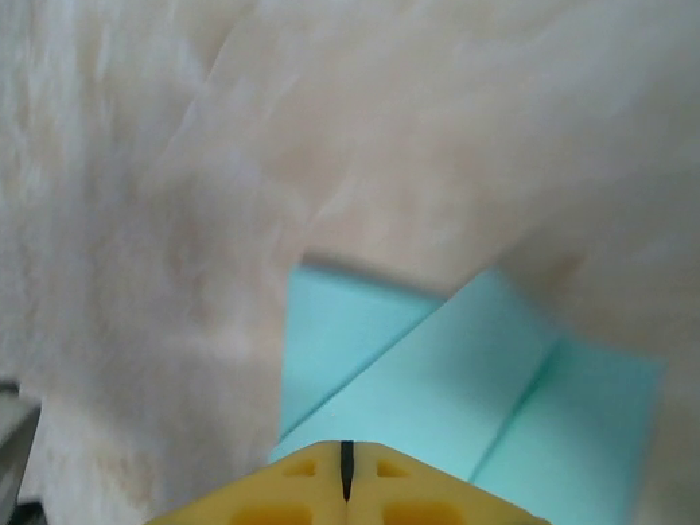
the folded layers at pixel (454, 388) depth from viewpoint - 4.6 inches.
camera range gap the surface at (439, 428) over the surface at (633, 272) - 1.2 inches.
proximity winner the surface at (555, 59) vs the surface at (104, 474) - The surface at (555, 59).
